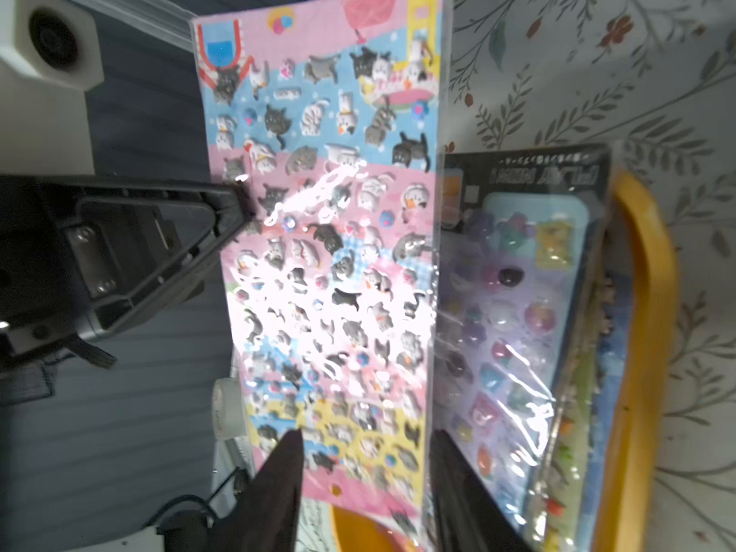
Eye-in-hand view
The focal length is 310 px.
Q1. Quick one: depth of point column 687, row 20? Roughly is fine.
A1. roughly 13cm

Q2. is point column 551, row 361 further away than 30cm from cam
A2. no

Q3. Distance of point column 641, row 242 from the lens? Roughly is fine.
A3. roughly 9cm

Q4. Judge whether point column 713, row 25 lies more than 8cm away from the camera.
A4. yes

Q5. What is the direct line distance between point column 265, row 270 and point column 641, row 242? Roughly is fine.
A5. roughly 13cm

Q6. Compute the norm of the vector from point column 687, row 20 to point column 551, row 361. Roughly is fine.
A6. roughly 15cm

